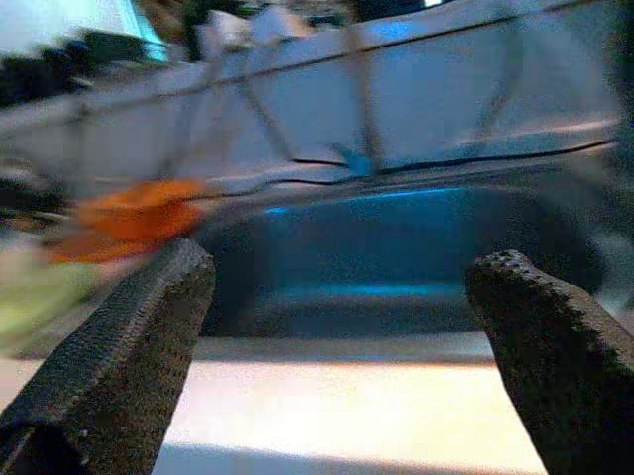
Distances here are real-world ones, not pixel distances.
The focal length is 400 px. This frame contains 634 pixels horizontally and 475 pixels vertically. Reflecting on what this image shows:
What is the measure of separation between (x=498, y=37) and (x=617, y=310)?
436 millimetres

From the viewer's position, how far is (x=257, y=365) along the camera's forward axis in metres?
0.249

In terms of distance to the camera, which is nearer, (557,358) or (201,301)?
(557,358)

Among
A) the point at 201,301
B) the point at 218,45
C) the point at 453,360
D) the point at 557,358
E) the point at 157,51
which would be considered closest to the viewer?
the point at 557,358

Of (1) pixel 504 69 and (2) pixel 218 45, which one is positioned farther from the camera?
(2) pixel 218 45

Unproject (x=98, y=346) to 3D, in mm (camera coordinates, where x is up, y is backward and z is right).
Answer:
(-17, -60, -33)

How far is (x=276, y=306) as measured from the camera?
63.9 cm

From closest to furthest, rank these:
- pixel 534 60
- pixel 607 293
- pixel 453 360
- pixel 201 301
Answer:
pixel 201 301 → pixel 453 360 → pixel 607 293 → pixel 534 60

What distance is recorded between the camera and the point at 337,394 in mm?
214

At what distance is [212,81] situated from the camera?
0.653m

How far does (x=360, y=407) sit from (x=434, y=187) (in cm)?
40.5

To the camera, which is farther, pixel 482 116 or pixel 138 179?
pixel 138 179

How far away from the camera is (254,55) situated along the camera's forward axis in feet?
2.017

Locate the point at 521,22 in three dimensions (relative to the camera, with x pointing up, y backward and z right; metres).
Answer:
(0.276, -0.516, 0.268)

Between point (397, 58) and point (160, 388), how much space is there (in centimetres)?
59.7

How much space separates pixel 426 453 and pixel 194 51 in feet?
2.414

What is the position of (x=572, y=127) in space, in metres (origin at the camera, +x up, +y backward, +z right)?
(0.150, -0.559, 0.362)

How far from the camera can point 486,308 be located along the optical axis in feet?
0.304

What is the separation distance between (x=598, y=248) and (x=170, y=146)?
666mm

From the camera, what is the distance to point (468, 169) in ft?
1.904

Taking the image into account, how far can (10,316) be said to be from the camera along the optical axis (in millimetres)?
402

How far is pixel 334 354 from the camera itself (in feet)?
0.800

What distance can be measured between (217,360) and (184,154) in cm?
54.4
